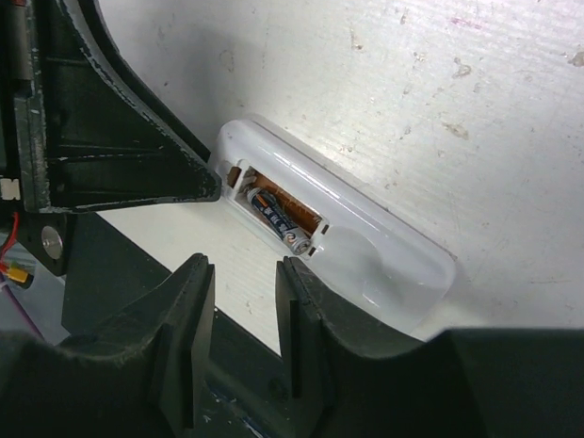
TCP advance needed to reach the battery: 5 cm.
